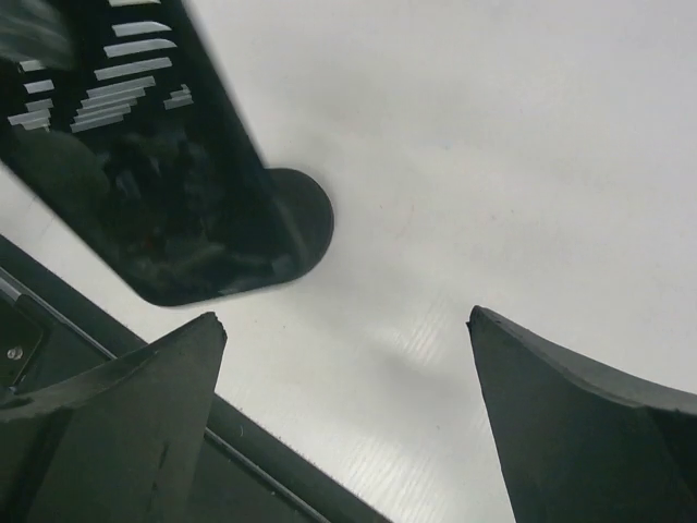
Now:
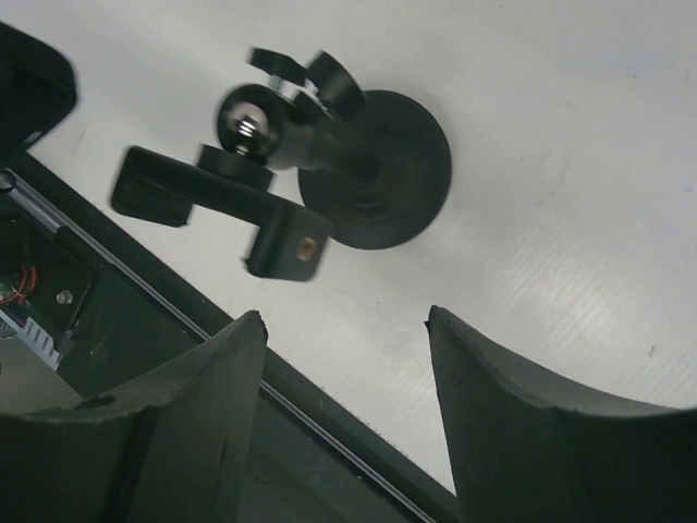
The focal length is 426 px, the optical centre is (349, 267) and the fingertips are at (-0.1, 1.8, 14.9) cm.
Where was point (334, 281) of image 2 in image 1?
[250, 313]
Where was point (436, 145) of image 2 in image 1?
[320, 202]
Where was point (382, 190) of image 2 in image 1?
[290, 229]
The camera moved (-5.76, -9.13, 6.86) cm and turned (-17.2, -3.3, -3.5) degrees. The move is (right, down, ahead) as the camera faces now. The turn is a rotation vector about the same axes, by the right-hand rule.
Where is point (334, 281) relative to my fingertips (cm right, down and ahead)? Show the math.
Same point in image 1: (250, 313)
Lens distortion: small
Without the rotation = (250, 313) rotated by (17.2, 3.3, 3.5) degrees = (276, 179)
Shift in y = 179 - 281 = -102 px
Pixels from centre = 179 - 267 = -88 px
Depth = (focal length × move down - pixels from centre × move ahead) / shift = (426 × (-9.13) - (-88) × 6.86) / (-102) = (-3889.38 - (-603.68)) / (-102) = -3285.7 / (-102) = 32.2 cm
Right of the camera = (x - centre x) × depth / focal length = (334 - 349) × 32.2 / 426 = -1.1 cm
Down from the camera = (y - centre y) × depth / focal length = (281 - 267) × 32.2 / 426 = 1.1 cm
From the fingertips = (right, down, depth) - fingertips = (-1.1, 1.1, 32.2) - (-0.1, 1.8, 14.9) = (-1.0, -0.7, 17.3) cm
Would closing now pinch that exact spot? no
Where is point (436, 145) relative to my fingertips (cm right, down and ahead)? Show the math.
Same point in image 1: (320, 202)
Lens distortion: small
Without the rotation = (320, 202) rotated by (17.2, 3.3, 3.5) degrees = (352, 60)
Shift in y = 60 - 145 = -85 px
Pixels from centre = 60 - 267 = -207 px
Depth = (focal length × move down - pixels from centre × move ahead) / shift = (426 × (-9.13) - (-207) × 6.86) / (-85) = (-3889.38 - (-1420.02)) / (-85) = -2469.36 / (-85) = 29.1 cm
Right of the camera = (x - centre x) × depth / focal length = (436 - 349) × 29.1 / 426 = 5.9 cm
Down from the camera = (y - centre y) × depth / focal length = (145 - 267) × 29.1 / 426 = -8.3 cm
From the fingertips = (right, down, depth) - fingertips = (5.9, -8.3, 29.1) - (-0.1, 1.8, 14.9) = (6.0, -10.1, 14.2) cm
Would closing now pinch that exact spot? no
